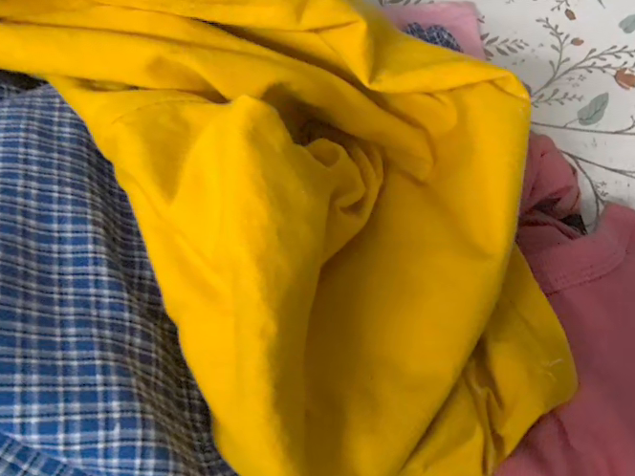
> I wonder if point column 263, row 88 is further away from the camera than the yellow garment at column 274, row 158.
yes
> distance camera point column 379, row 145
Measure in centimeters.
around 29.3cm
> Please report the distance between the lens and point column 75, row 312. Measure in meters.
around 0.210m
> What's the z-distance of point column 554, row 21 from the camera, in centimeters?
around 42.1cm
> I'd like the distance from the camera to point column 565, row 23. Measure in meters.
around 0.418m
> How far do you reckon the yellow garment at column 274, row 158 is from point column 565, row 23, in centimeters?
around 30.5cm
